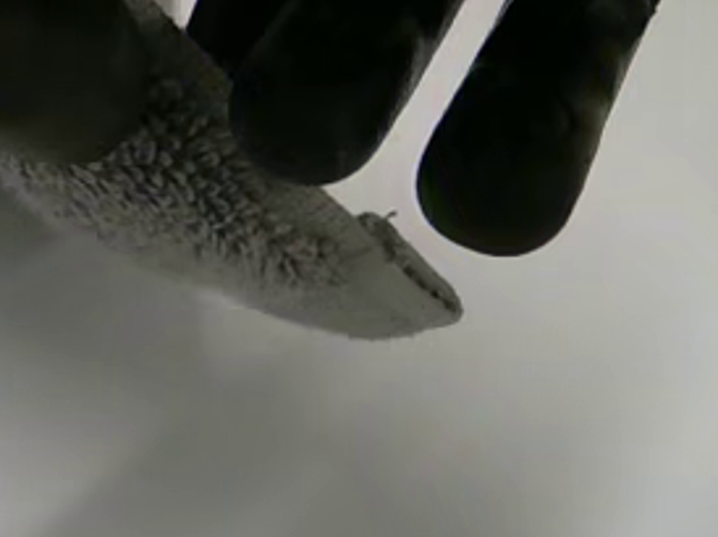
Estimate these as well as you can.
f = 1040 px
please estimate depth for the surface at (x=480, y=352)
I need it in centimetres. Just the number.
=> 27.5
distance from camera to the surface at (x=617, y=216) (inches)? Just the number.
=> 13.0
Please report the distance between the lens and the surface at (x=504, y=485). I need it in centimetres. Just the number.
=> 25.2
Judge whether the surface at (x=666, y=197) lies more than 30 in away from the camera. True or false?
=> false
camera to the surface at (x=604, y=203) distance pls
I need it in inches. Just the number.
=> 13.1
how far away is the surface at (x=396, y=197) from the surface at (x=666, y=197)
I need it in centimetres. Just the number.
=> 9.6
